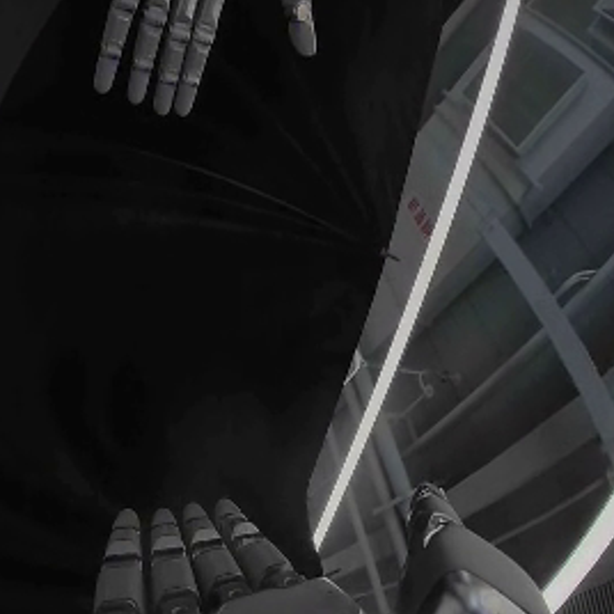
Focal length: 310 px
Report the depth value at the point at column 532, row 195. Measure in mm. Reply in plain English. The point at column 532, row 195 is at a depth of 1848 mm.
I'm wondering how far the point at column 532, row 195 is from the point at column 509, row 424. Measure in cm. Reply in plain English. The 3D distance between the point at column 509, row 424 and the point at column 532, row 195 comes to 145.0 cm.
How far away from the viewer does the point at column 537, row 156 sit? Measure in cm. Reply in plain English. From the viewpoint of this photo, the point at column 537, row 156 is 176.1 cm away.
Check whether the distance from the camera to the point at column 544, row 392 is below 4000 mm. yep
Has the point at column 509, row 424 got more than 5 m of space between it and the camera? nope
